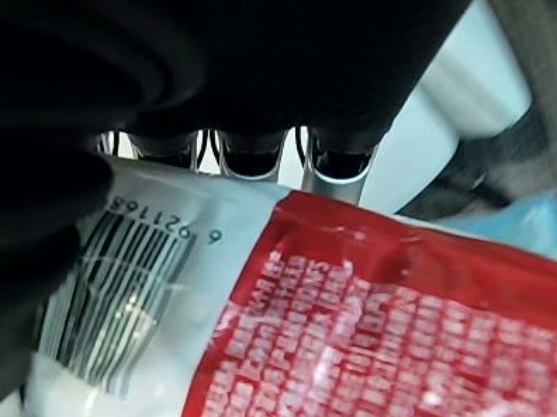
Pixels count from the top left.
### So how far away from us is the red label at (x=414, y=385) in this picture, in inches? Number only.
2.7

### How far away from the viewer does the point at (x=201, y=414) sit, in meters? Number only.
0.063

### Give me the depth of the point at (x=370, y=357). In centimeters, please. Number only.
6.7

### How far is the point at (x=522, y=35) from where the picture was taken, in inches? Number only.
26.9

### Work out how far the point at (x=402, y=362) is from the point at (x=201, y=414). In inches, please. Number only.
1.3

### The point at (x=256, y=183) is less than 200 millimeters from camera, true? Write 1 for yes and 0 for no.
1

